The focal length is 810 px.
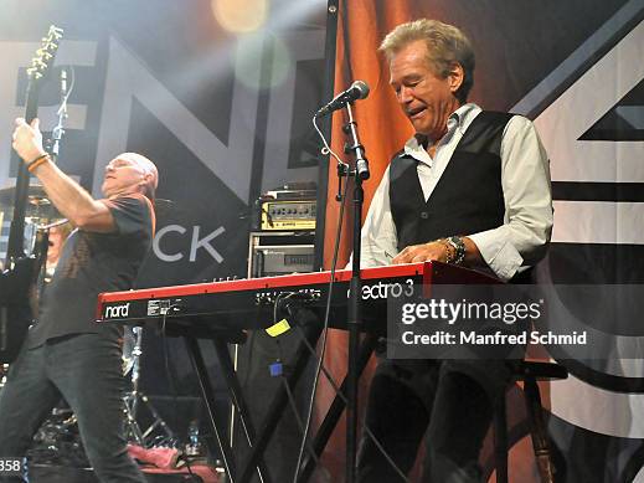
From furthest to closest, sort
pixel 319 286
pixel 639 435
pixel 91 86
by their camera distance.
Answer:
pixel 91 86
pixel 639 435
pixel 319 286

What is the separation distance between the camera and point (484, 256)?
2.17m

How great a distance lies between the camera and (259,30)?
16.6 feet

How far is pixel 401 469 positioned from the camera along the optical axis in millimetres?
2276

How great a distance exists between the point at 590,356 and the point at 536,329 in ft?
0.85

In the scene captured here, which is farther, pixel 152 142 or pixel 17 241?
pixel 152 142

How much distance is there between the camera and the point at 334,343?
3.74 m

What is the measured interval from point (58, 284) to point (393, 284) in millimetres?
1833

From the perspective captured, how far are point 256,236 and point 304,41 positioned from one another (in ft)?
5.57

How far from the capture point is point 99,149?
482 cm

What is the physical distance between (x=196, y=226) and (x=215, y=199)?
0.21m

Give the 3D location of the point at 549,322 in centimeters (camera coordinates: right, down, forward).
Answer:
(100, 35, 354)

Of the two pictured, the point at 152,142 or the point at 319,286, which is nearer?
the point at 319,286

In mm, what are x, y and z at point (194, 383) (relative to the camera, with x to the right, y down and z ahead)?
(-852, 943, 5372)

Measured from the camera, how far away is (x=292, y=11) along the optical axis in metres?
4.90

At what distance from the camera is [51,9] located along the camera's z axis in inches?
192

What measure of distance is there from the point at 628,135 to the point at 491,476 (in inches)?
62.2

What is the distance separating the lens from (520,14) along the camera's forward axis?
371cm

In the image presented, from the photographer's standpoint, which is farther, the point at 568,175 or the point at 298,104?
the point at 298,104

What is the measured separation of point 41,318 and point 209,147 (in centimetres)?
216

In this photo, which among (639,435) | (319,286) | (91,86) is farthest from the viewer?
(91,86)

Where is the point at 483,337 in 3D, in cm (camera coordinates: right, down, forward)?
(43, 25, 214)

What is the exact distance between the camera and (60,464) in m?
4.20
